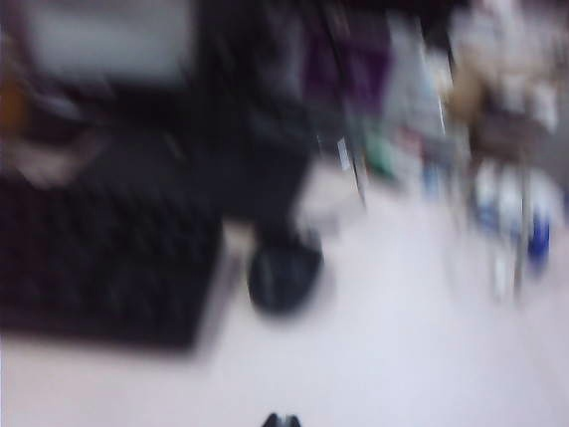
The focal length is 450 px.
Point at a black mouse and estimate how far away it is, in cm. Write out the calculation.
Position in the image: (284, 278)
Edge pixels: (248, 278), (318, 278)
Span in pixels = 318 - 248 = 70 px
Real span ~ 5.7 cm
Depth = focal length * real span / span in pixels = 450 * 5.7 / 70 = 36.6 cm
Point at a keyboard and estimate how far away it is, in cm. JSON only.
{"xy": [95, 264], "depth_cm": 31.5}
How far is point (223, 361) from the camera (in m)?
0.314
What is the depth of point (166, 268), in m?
0.333
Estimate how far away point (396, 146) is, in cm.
63.3
